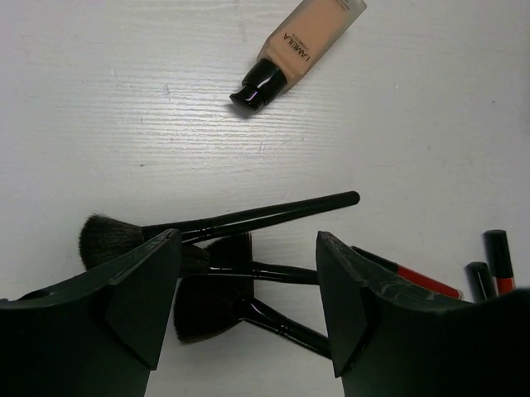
Determine whether the brush handle near (197, 231) is positioned to the right of the gripper in the frame. Write 1 for yes and 0 for no.

0

how much further does the gripper need to advance to be level with the tan bottle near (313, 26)
Answer in a sentence.

The fingertips would draw even with the tan bottle after a forward move of 125 mm.

Straight-line distance, gripper fingertips to the dark cap near (263, 82)? Reply in plain English.

Distance from the fingertips to the dark cap near (263, 82): 103 mm.

Are the gripper and the tan bottle aligned to within 40 mm? Write 1 for yes and 0 for no.

0

Along the approach axis only, how far from the fingertips to the brush handle near (197, 231)? Answer in a sentence.

The approach-axis offset between the TCP and the brush handle near (197, 231) is 38 mm.

